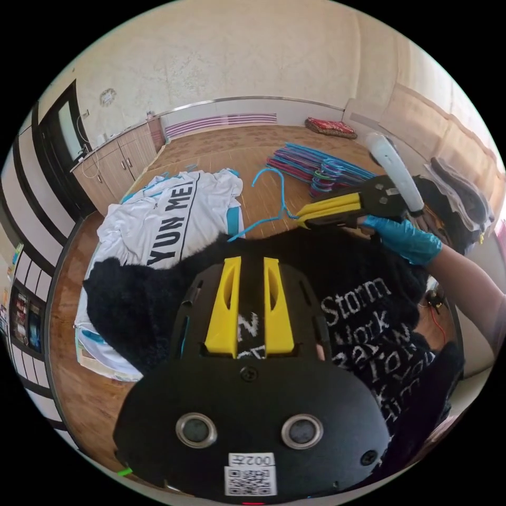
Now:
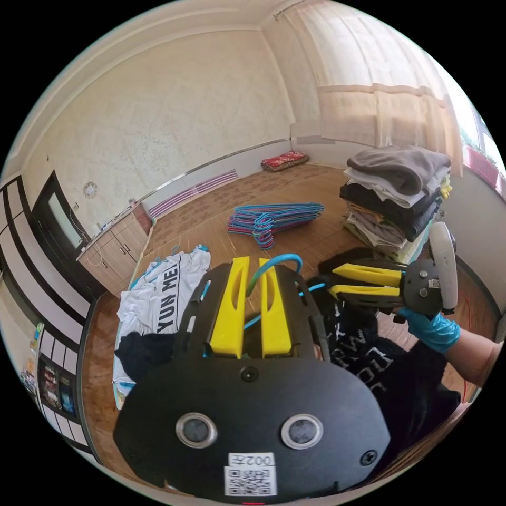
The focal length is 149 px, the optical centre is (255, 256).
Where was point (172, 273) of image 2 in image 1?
[184, 191]
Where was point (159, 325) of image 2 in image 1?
[153, 255]
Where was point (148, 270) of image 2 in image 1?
[151, 184]
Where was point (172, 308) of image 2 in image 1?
[176, 234]
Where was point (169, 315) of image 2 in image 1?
[171, 244]
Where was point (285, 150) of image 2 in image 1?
[335, 119]
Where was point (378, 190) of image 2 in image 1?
[453, 200]
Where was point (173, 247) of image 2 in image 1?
[189, 166]
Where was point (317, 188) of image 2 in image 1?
[366, 166]
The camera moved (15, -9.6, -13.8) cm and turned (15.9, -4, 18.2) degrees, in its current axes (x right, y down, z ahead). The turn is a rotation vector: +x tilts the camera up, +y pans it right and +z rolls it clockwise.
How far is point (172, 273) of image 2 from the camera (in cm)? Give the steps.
In image 1: (184, 191)
Lens distortion: too large to triangulate
Depth ≈ 68.1 cm
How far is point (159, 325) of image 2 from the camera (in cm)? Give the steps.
In image 1: (153, 255)
Lens distortion: too large to triangulate
Depth ≈ 47.1 cm
